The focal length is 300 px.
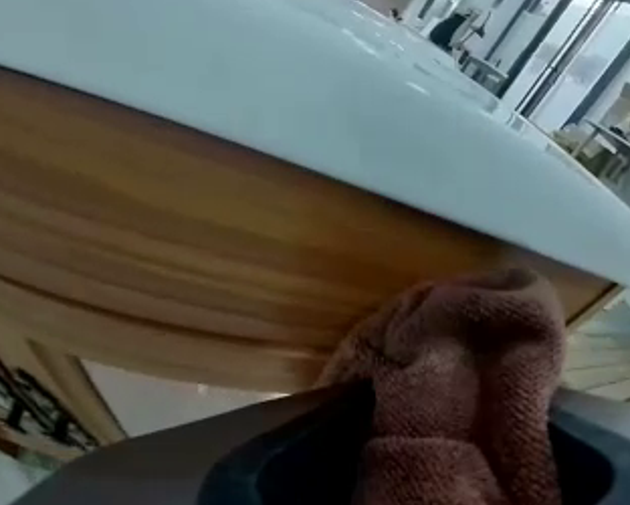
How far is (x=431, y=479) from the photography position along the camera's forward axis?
7.2 centimetres

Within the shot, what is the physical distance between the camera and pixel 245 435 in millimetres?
81

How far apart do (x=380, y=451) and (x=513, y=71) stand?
4693mm

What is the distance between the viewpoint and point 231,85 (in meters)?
0.046

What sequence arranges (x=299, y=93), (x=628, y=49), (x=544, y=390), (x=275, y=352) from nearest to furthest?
(x=299, y=93), (x=544, y=390), (x=275, y=352), (x=628, y=49)

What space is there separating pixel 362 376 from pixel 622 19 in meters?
4.251

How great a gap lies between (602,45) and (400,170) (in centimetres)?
406.9

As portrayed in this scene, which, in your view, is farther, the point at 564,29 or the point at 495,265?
the point at 564,29

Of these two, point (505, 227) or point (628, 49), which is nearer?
point (505, 227)

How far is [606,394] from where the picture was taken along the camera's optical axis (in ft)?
2.645

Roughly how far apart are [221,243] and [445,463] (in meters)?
0.083

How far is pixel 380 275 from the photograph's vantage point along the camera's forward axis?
98mm

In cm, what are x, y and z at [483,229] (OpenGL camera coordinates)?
(3.8, 0.5, -6.3)

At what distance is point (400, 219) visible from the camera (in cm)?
6.8

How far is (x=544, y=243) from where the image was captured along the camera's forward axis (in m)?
0.067

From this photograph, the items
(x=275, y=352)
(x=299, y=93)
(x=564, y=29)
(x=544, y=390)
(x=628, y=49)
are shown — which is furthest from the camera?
(x=564, y=29)

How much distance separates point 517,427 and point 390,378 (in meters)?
0.043

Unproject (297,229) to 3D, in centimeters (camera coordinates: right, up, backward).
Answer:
(-0.4, 0.5, -7.0)

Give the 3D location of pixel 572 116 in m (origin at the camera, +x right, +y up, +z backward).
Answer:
(2.547, 1.454, -2.206)

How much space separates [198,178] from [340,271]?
4.0 cm

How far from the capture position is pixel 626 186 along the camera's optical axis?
121.2 cm

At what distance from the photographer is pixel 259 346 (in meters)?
0.120

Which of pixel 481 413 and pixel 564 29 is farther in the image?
pixel 564 29
